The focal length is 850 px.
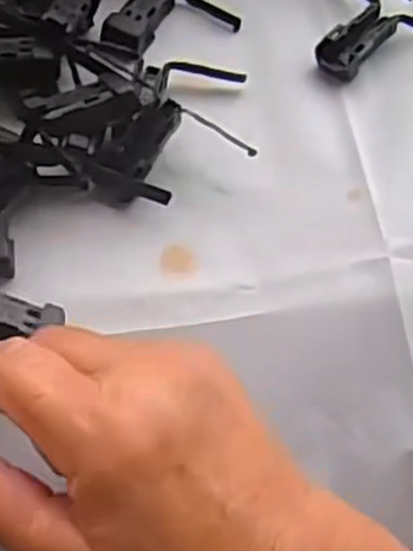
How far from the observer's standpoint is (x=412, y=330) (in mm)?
336

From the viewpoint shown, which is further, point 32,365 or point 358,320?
point 358,320

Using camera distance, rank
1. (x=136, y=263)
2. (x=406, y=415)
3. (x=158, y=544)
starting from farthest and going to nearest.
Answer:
(x=136, y=263)
(x=406, y=415)
(x=158, y=544)

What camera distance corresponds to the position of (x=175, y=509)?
0.783 feet

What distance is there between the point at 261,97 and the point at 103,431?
21.2 cm

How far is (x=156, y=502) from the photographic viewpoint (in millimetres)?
237

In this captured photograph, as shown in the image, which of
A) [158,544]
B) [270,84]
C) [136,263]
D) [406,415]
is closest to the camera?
[158,544]

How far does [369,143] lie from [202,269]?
0.312 ft

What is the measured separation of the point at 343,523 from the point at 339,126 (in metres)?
0.186

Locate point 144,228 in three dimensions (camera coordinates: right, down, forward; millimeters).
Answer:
(-27, -21, 366)

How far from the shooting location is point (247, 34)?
41.1cm

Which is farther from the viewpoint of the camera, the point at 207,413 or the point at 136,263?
the point at 136,263

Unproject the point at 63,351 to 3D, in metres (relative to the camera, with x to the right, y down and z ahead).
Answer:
(-0.043, 0.023, 0.257)

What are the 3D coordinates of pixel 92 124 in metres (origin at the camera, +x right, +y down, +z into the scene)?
(-0.047, -0.063, 0.349)

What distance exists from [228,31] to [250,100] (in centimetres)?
4.3

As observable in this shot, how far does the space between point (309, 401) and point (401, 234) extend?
0.268ft

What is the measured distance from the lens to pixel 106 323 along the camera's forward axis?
343mm

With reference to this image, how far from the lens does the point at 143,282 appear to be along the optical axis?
0.355 meters

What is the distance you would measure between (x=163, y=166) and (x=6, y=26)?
9.2 centimetres

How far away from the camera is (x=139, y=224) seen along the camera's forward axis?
367 mm

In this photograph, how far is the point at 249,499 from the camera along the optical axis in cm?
25.7

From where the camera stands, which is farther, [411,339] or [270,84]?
[270,84]

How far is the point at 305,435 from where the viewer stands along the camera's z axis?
32.2 cm
